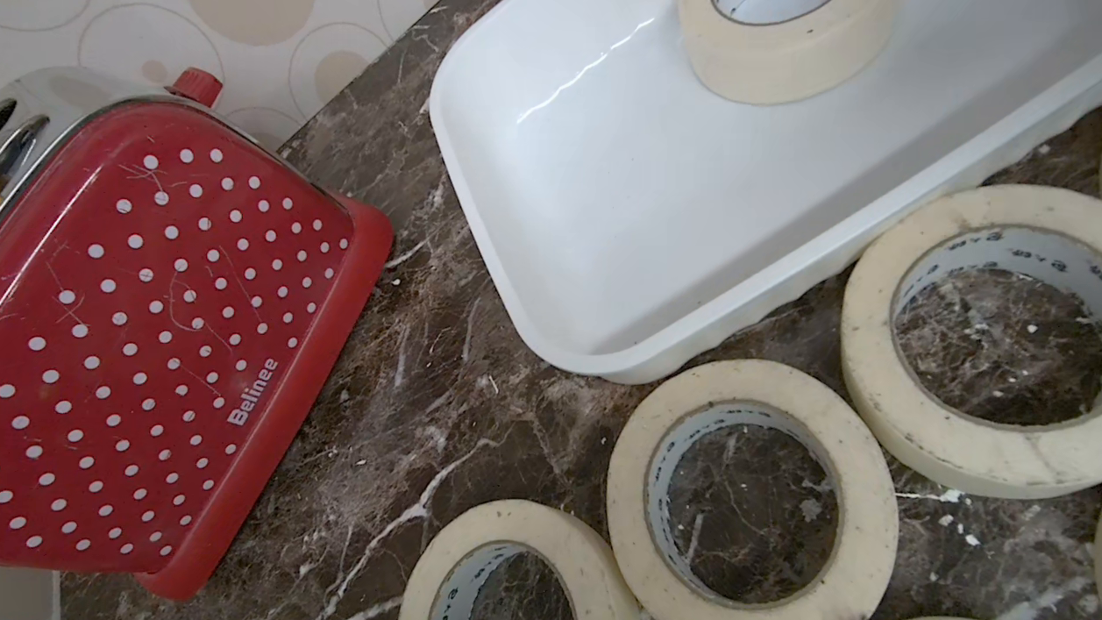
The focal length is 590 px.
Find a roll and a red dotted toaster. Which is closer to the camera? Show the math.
Roll: at (1042, 232), depth ≈ 23.5 cm
Red dotted toaster: at (84, 416), depth ≈ 30.2 cm
Depths: 23.5 < 30.2
Closer to the camera: roll
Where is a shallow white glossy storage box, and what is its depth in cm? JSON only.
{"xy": [663, 207], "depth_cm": 35.1}
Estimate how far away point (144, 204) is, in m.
0.296
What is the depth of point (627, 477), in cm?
26.9
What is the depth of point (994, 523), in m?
0.238
